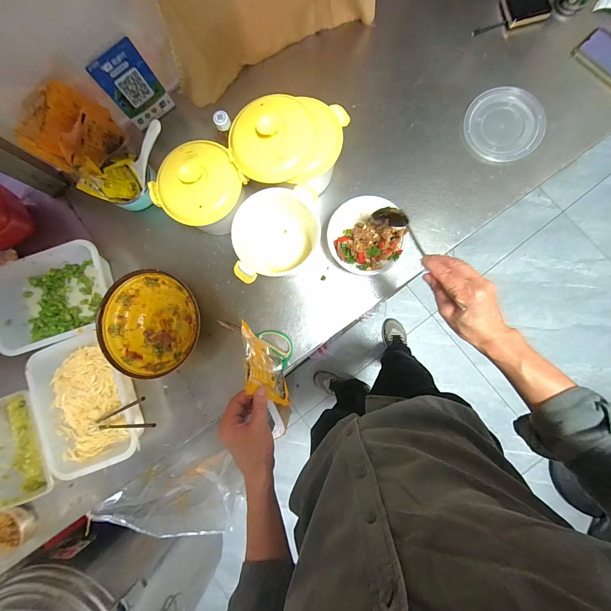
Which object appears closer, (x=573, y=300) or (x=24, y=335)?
(x=24, y=335)

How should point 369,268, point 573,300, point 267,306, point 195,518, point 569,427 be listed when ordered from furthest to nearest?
point 573,300, point 195,518, point 267,306, point 369,268, point 569,427

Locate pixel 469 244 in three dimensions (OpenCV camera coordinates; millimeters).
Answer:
(810, -300, 1380)

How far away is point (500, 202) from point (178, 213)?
2.313 ft

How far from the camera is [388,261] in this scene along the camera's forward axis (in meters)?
0.589

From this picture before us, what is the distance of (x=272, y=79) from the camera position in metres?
0.731

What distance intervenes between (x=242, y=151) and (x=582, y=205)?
1731mm

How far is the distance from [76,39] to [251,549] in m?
0.959

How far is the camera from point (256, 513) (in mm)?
384

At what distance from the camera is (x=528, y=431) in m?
0.378

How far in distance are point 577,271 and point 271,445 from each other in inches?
66.50

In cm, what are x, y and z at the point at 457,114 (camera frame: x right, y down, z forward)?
(35.7, -44.8, 65.3)

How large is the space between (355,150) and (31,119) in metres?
0.690

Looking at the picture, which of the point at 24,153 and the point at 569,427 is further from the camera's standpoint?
the point at 24,153

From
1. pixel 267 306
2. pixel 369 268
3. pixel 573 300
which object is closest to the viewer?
pixel 369 268

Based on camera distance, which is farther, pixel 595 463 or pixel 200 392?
pixel 200 392

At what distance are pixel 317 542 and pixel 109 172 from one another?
781mm

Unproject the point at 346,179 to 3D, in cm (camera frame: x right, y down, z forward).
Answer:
(9.5, -29.7, 65.7)

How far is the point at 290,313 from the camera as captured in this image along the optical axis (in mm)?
646

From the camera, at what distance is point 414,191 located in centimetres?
64.0

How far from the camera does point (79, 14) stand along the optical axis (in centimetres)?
54.2

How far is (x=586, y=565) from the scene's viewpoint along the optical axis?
0.538 feet

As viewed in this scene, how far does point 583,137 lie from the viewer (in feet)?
2.107
